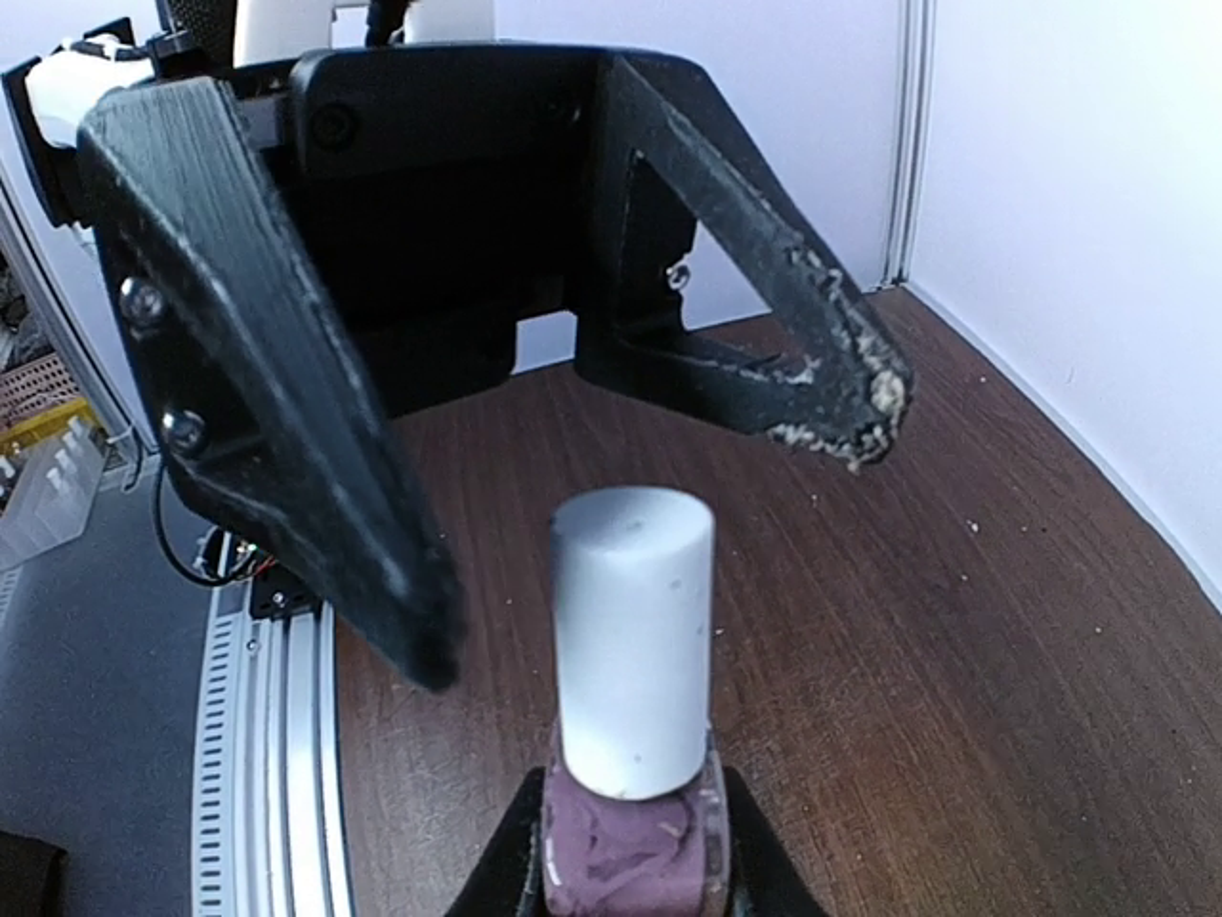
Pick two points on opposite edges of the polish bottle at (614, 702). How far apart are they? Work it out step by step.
True size ~ 1.5 cm
Endpoints: (560, 702), (709, 702)
Apparent size = 709 - 560 = 149 px
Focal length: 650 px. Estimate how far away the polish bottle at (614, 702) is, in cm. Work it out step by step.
Distance = focal length * true size / apparent size = 650 * 1.5 / 149 = 6.5 cm
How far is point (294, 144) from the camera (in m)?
0.087
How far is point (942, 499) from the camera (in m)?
0.513
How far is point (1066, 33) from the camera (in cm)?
41.5
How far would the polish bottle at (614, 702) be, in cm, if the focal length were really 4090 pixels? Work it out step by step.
Distance = focal length * true size / apparent size = 4090 * 1.5 / 149 = 41.2 cm
